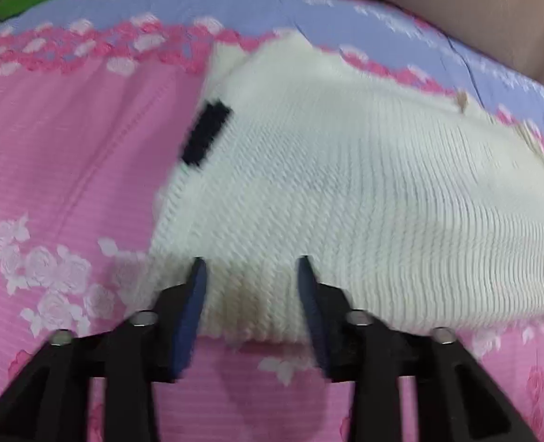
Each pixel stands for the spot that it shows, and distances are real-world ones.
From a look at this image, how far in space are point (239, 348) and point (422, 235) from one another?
0.130 metres

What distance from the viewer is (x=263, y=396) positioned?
0.146m

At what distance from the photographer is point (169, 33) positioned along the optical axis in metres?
0.294

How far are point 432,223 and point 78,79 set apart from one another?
355 millimetres

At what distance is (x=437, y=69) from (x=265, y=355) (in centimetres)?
46.1

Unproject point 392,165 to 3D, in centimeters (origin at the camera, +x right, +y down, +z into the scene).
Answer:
(8.5, -3.7, 19.0)

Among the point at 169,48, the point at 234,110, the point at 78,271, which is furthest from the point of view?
the point at 169,48

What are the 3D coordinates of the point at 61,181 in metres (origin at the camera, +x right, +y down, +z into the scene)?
(-0.161, -0.027, 0.180)

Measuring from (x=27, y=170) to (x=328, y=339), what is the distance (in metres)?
0.251

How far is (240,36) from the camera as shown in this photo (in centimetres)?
30.8

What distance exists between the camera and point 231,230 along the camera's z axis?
0.153 metres

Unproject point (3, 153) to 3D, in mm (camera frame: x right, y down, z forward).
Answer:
(-248, -56, 178)

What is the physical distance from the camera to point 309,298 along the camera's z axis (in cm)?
10.1

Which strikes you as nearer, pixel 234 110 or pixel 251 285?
pixel 251 285

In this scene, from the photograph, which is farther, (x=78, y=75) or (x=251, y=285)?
(x=78, y=75)

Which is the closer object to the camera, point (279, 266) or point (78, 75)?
point (279, 266)

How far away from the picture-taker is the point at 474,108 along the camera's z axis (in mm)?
299

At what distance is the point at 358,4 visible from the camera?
0.407 meters

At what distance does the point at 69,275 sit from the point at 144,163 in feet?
0.331

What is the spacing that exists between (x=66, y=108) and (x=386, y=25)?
488mm

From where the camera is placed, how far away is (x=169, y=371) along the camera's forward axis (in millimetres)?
67

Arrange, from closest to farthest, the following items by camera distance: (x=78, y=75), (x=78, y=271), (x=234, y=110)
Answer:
(x=78, y=271) → (x=234, y=110) → (x=78, y=75)

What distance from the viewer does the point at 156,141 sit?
0.214 m
